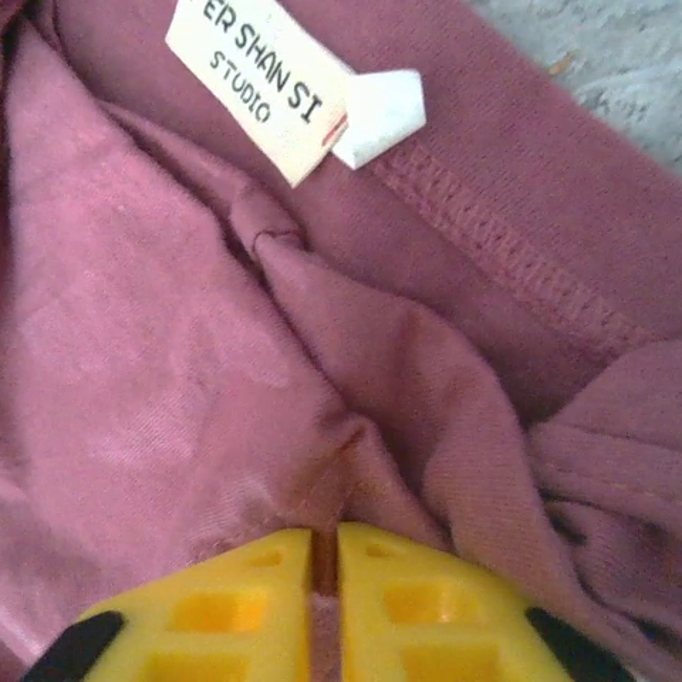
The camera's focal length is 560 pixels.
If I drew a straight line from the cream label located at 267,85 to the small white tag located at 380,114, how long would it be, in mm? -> The distance is about 22 millimetres.
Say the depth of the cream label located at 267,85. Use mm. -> Estimated at 87 millimetres.
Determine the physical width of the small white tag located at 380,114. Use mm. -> roughly 11 millimetres
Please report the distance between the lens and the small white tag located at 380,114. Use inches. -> Around 3.0 inches.
